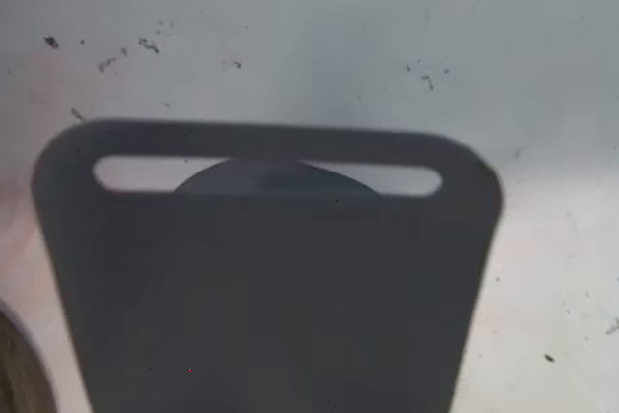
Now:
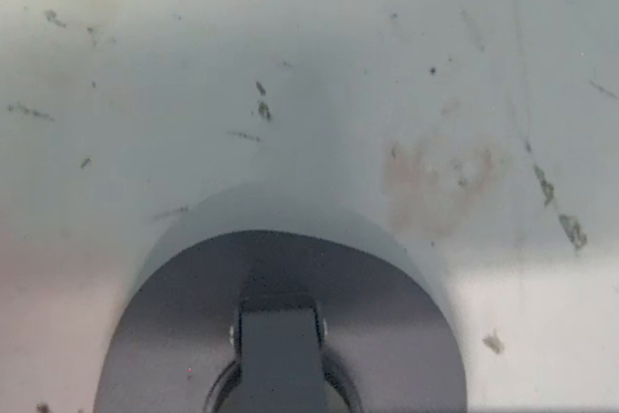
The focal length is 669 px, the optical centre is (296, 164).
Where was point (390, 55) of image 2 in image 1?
out of view
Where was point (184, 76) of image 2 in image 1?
out of view
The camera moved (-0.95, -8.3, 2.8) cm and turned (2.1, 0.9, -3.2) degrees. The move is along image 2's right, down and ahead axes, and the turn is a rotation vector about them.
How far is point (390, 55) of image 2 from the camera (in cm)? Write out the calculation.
Match in image 1: out of view, so can't triangulate
Estimated depth ≈ 16.5 cm
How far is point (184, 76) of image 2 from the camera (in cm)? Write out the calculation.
Match in image 1: out of view, so can't triangulate
Estimated depth ≈ 16.3 cm
